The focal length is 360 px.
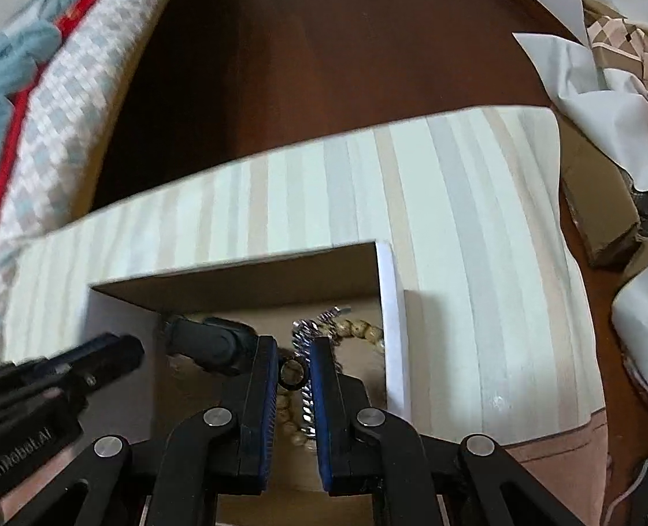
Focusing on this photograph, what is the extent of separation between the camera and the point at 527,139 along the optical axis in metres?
0.218

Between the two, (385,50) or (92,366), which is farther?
(385,50)

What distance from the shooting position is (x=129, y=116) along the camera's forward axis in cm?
116.5

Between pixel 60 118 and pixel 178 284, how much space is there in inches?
20.24

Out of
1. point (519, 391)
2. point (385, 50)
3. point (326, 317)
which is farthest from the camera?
point (385, 50)

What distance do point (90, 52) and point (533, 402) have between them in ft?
2.821

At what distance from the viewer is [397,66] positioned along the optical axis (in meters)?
0.845

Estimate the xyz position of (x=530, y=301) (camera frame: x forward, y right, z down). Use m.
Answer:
(0.174, 0.115, 0.022)

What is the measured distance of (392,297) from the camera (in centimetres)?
12.7

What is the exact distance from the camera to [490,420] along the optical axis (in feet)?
0.524

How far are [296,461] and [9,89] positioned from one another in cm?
80.4

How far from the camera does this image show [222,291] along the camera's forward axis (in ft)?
0.622

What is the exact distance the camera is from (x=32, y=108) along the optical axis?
0.460m

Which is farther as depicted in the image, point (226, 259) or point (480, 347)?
point (226, 259)

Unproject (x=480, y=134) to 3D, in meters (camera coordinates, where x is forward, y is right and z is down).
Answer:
(0.218, 0.109, -0.087)

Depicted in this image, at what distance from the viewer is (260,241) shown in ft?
0.787

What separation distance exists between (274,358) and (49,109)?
0.657 meters

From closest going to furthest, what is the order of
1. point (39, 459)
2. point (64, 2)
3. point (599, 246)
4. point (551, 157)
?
1. point (39, 459)
2. point (551, 157)
3. point (599, 246)
4. point (64, 2)

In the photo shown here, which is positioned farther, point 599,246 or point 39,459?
point 599,246

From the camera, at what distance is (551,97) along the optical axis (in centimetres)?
49.1

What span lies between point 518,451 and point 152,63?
1.751 metres

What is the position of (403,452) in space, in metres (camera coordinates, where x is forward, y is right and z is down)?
(0.066, 0.017, 0.040)
